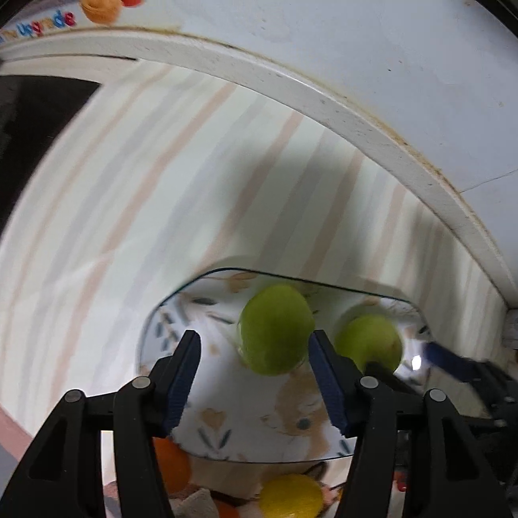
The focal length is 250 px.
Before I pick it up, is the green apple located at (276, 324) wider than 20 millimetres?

yes

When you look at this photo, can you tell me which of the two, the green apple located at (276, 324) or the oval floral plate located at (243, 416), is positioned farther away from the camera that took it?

the oval floral plate

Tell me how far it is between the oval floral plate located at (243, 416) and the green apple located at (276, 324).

10.1 centimetres

